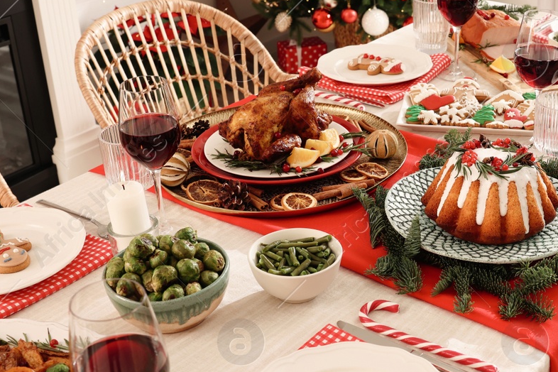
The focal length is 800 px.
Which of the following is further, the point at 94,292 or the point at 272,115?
the point at 272,115

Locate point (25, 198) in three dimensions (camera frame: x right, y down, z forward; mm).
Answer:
(-964, 50, 3228)

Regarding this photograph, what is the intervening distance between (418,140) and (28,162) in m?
2.10

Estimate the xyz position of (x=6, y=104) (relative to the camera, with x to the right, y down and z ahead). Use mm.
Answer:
(-992, -298, 3102)

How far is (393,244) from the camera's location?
120 cm

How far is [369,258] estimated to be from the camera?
1.19 meters

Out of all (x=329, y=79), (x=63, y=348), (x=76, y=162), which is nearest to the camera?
(x=63, y=348)

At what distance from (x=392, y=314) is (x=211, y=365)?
0.25 m

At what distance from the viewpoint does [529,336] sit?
1.00 meters

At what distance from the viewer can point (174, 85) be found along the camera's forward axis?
262cm

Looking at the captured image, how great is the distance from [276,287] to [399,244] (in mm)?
219

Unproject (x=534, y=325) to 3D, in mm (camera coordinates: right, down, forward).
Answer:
(340, 186, 1026)

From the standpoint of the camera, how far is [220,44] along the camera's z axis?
13.3 feet

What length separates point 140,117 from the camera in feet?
3.98

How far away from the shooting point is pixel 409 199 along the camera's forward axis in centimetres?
126

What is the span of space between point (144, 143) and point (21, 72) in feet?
6.62

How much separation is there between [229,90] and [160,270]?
8.73 feet

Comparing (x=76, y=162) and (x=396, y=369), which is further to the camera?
(x=76, y=162)

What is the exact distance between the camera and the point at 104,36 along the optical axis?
2157 millimetres

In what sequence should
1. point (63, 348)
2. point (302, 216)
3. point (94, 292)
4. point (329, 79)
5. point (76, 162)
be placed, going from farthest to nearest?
point (76, 162)
point (329, 79)
point (302, 216)
point (63, 348)
point (94, 292)

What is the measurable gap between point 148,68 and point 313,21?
0.99 meters

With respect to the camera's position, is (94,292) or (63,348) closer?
(94,292)

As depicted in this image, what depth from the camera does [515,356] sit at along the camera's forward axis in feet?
3.21
